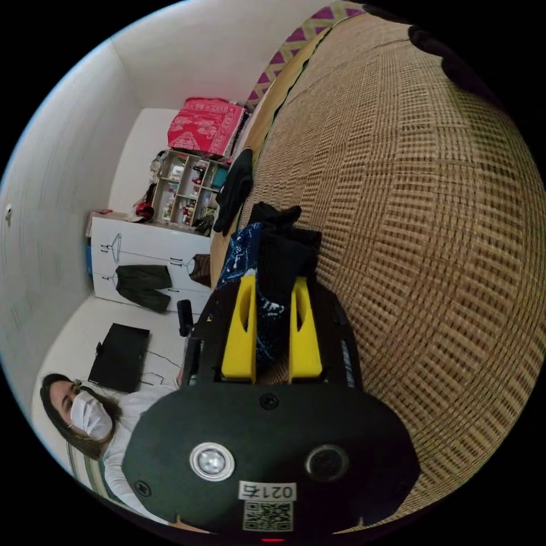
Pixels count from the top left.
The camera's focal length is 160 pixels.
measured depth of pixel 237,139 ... 67.9 in
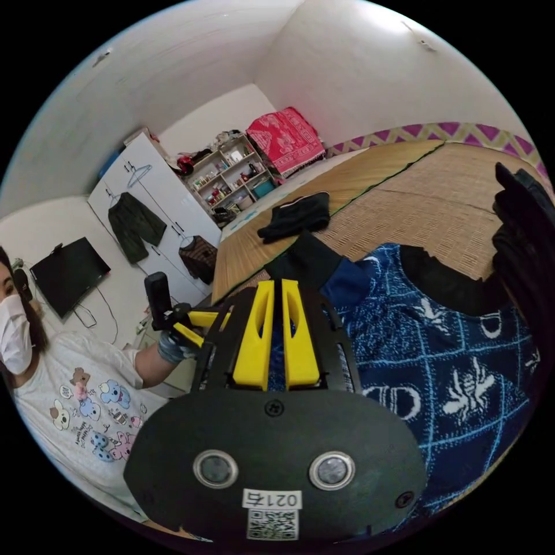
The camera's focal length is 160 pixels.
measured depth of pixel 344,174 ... 34.8 in
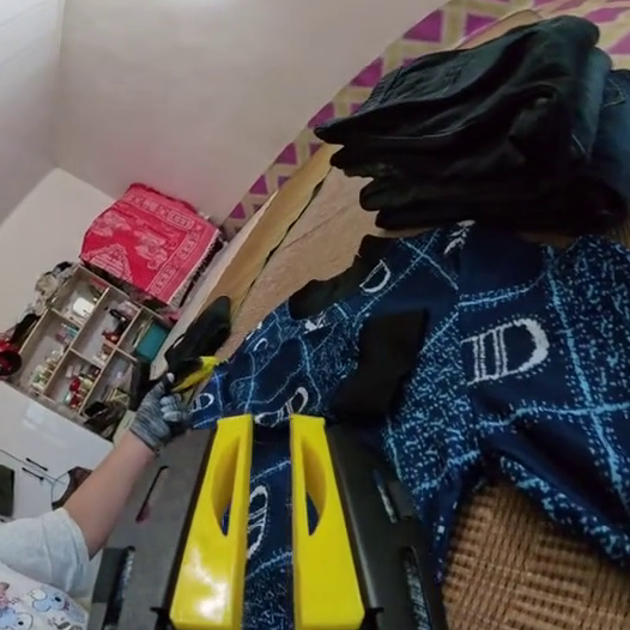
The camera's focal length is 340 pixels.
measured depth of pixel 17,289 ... 90.9 in
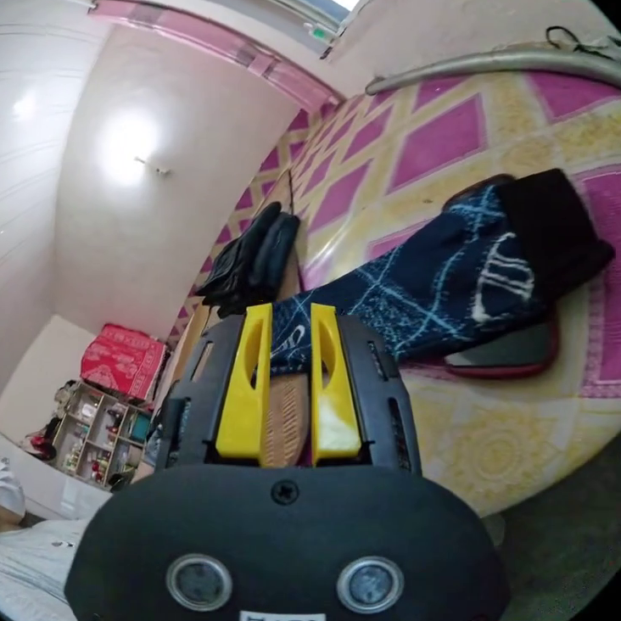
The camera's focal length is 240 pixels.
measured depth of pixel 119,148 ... 53.0 in
